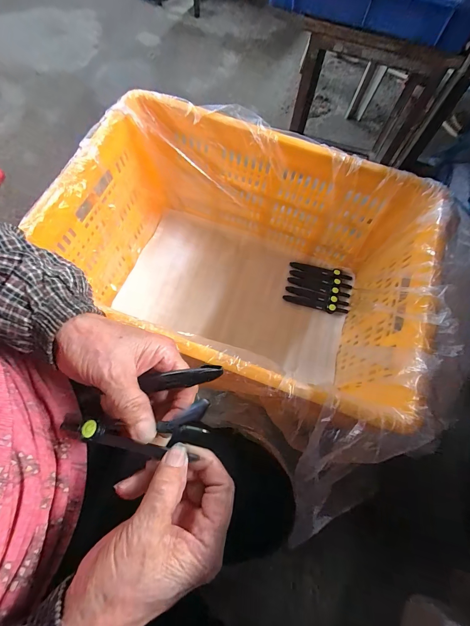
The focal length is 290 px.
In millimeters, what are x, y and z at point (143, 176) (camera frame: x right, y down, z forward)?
(-158, -234, 497)

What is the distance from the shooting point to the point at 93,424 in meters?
0.23

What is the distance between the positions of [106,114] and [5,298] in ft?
1.07

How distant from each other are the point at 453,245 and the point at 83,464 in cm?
58.4

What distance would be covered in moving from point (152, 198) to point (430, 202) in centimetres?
46.6

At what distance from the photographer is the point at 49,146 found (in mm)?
1129

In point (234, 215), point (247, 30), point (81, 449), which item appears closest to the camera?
point (81, 449)

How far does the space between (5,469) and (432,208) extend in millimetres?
537

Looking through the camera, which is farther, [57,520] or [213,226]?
[213,226]

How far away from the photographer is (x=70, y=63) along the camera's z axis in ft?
4.43

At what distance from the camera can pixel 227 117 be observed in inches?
16.74

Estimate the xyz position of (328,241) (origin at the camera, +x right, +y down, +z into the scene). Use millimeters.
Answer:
(184, -141, 569)

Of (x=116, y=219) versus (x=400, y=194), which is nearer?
(x=400, y=194)

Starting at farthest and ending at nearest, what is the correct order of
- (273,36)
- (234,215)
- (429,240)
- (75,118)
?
(273,36) > (75,118) > (234,215) > (429,240)

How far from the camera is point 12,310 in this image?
216mm

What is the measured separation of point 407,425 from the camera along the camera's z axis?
288mm

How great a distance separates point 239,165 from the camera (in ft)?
1.57

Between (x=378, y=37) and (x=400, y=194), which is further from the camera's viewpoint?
(x=378, y=37)

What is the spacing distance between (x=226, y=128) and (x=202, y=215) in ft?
0.70

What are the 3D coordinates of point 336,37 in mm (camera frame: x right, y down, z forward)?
(219, -592, 622)

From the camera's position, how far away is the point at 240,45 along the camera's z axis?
1407 millimetres

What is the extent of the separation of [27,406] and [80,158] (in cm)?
31.3

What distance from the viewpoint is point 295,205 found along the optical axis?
20.10 inches
